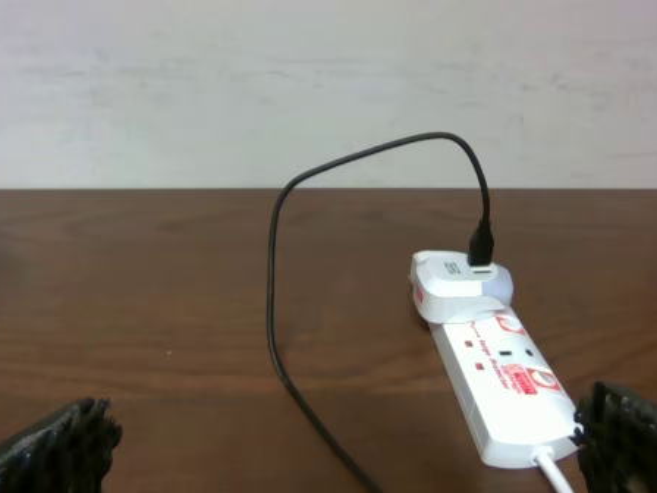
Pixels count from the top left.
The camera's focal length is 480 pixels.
Query: Give the distance from the end effector fingertips to the black plug. Measure in mm. Number only.
Result: 276
